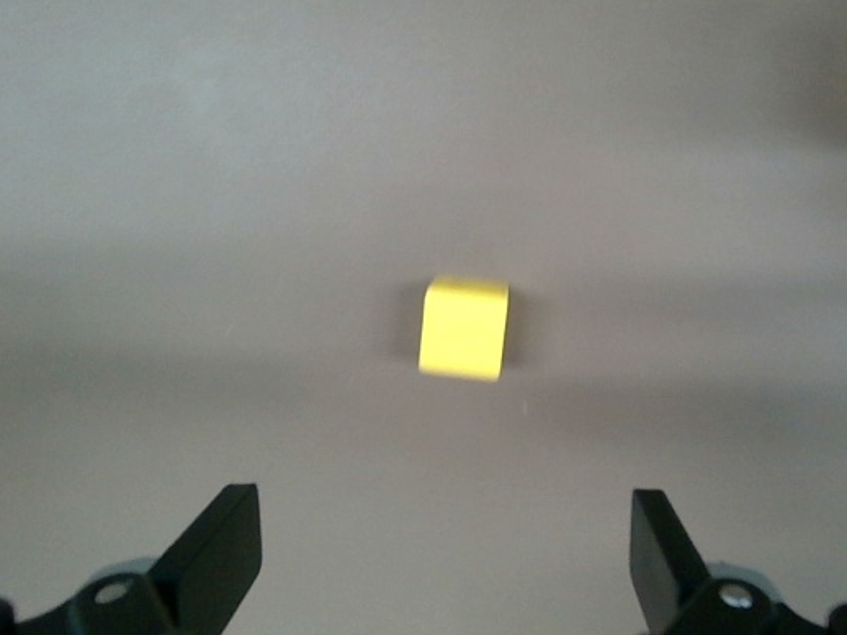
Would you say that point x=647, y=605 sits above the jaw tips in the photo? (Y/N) N
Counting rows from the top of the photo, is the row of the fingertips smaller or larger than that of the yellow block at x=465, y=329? larger
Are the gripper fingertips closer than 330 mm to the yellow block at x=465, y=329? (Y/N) Y
